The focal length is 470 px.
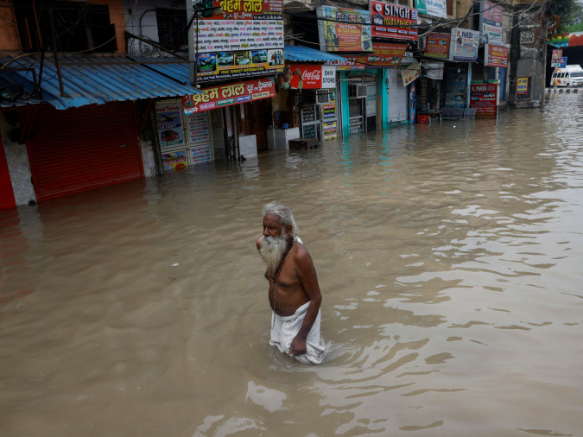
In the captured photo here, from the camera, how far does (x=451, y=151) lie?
1463cm

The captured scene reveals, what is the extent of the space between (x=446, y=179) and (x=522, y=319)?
258 inches

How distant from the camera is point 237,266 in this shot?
6.26m

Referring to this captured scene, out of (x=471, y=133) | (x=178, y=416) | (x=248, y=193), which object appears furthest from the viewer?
(x=471, y=133)

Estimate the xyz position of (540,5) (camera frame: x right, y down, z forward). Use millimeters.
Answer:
(16591, -14210, 32044)

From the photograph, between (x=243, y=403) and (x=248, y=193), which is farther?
(x=248, y=193)

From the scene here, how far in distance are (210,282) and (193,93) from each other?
7068mm

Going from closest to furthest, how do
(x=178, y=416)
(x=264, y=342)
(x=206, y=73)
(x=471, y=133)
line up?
(x=178, y=416)
(x=264, y=342)
(x=206, y=73)
(x=471, y=133)

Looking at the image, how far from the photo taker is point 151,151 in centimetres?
1312

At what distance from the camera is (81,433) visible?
10.7 ft

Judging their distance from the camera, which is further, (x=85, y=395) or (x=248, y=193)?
(x=248, y=193)

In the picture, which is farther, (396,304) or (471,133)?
(471,133)

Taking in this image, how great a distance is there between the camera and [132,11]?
12.1 m

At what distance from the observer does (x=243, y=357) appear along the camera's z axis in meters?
4.16

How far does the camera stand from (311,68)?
16.2 meters

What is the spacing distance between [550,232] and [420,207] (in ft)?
7.16

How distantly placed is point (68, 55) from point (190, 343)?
30.9ft

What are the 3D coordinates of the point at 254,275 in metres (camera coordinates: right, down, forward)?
(-0.47, 0.71, 5.98)

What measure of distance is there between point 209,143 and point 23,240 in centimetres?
808

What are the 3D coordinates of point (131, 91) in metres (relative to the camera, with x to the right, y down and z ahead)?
(-3.48, -2.75, 10.26)

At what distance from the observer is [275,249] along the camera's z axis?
3731 millimetres

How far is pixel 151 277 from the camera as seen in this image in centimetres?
592

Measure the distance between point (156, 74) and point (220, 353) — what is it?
9.29 meters
